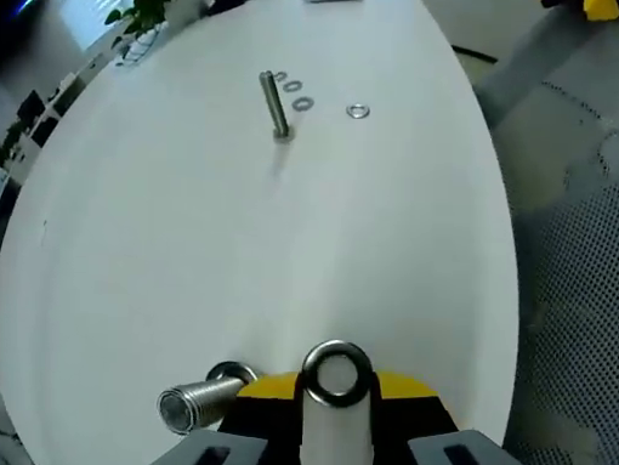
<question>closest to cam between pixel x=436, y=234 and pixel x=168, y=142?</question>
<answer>pixel x=436, y=234</answer>
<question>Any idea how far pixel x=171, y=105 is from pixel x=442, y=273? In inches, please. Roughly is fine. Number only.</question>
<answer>14</answer>
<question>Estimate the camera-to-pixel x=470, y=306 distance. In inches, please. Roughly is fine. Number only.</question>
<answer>5</answer>
